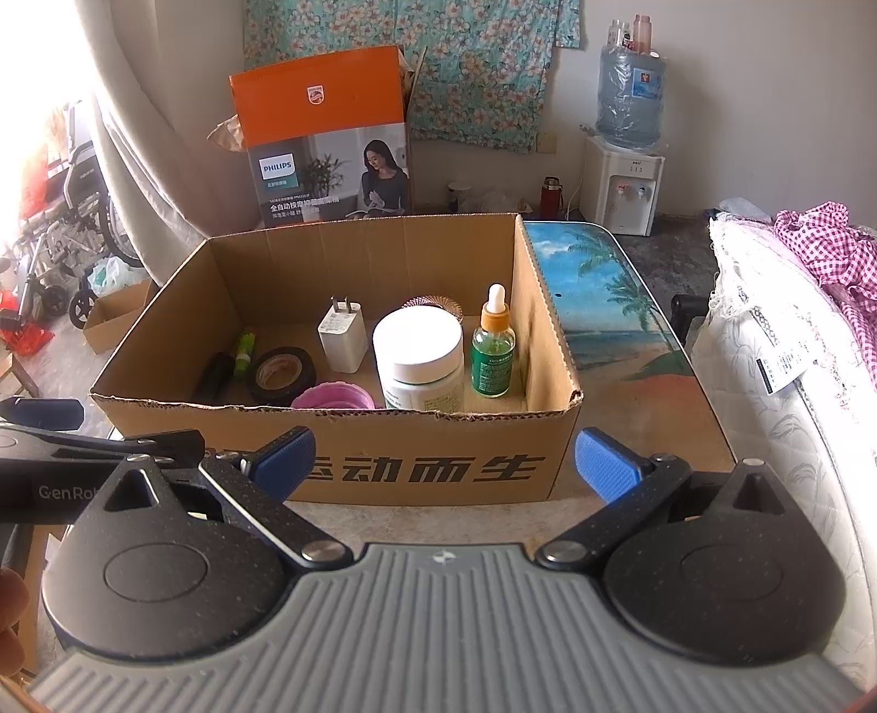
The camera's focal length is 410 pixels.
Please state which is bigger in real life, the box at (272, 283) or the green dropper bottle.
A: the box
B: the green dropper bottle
A
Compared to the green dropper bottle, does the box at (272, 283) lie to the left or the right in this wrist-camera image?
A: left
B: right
A
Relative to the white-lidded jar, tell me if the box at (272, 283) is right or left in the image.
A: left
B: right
A
